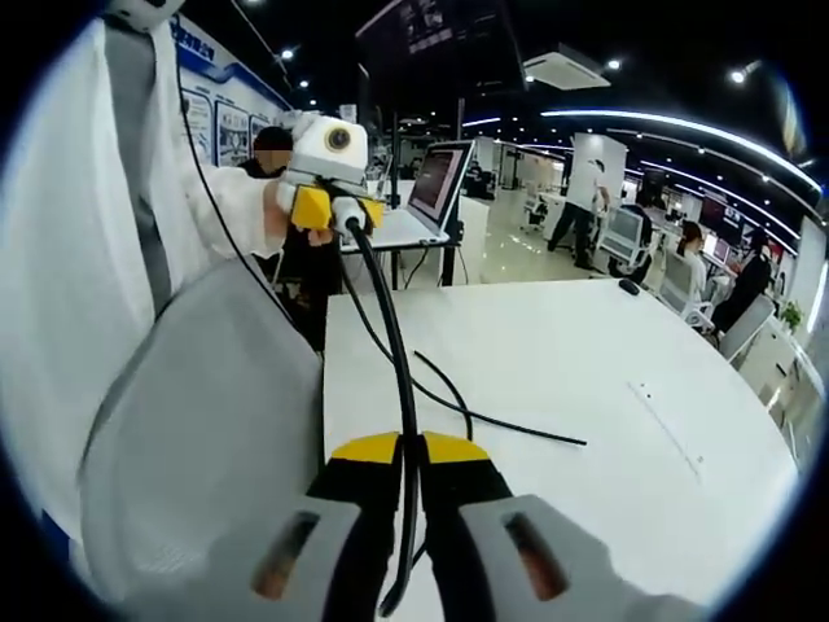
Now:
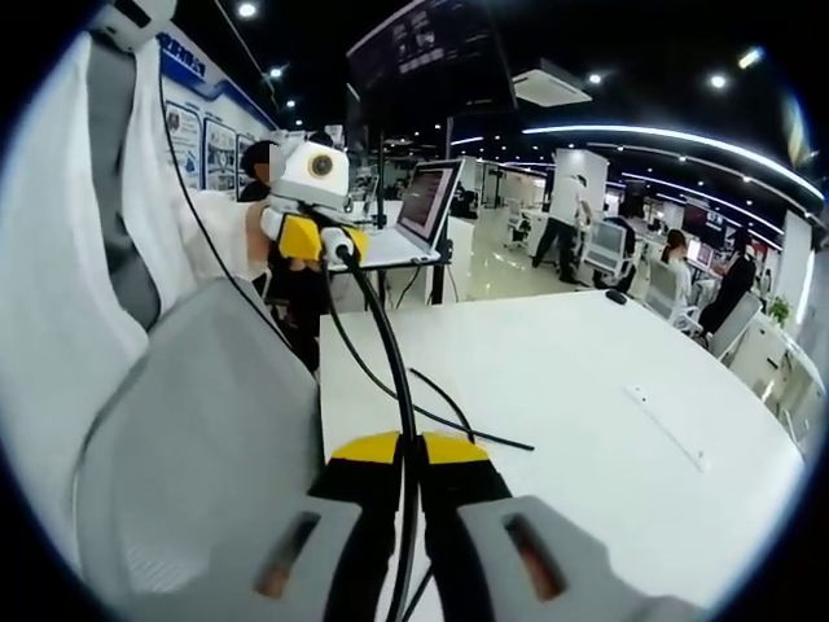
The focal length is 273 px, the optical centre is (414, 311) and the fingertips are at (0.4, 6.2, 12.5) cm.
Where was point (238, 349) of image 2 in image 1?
[245, 329]
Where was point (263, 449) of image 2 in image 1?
[264, 430]
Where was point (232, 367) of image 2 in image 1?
[238, 348]
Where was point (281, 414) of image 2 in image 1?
[285, 396]
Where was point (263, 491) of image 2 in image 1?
[262, 472]
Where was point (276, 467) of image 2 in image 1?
[276, 448]
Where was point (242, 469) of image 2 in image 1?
[243, 450]
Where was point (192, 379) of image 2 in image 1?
[199, 359]
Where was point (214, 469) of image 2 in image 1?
[216, 449]
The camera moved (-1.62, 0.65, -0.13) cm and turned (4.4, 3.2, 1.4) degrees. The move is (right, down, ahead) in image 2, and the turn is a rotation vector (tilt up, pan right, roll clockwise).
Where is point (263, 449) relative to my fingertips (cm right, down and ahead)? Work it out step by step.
In image 1: (264, 430)
Lens distortion: too large to triangulate
Estimated depth ≈ 24.3 cm
Right of the camera ≈ -16.9 cm
Down from the camera ≈ 15.3 cm
Offset = (right, down, depth) − fingertips = (-16.9, 15.3, 24.3) − (0.4, 6.2, 12.5) = (-17.3, 9.1, 11.8) cm
Between the fingers? no
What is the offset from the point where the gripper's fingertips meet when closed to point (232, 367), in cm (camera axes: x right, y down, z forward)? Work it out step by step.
In image 1: (238, 348)
Lens distortion: too large to triangulate
Estimated depth ≈ 25.6 cm
Right of the camera ≈ -20.7 cm
Down from the camera ≈ 6.3 cm
Offset = (right, down, depth) − fingertips = (-20.7, 6.3, 25.6) − (0.4, 6.2, 12.5) = (-21.1, 0.1, 13.1) cm
Between the fingers? no
